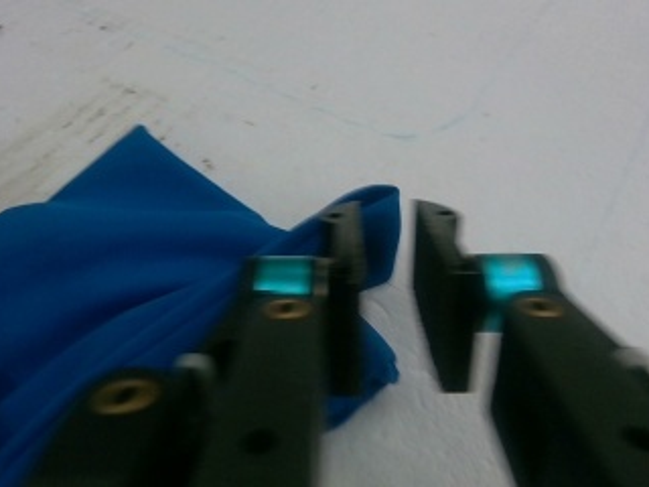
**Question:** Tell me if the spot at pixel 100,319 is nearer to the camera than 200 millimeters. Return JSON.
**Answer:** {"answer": true}

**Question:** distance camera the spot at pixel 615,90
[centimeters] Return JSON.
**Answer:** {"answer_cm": 20.3}

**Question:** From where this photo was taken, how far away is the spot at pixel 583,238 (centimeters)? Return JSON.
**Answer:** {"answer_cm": 16.2}

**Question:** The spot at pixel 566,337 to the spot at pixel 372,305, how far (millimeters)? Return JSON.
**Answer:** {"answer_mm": 94}

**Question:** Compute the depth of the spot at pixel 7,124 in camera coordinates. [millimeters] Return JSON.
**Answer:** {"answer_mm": 238}

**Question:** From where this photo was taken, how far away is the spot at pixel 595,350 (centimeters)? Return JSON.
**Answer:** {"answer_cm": 6.2}

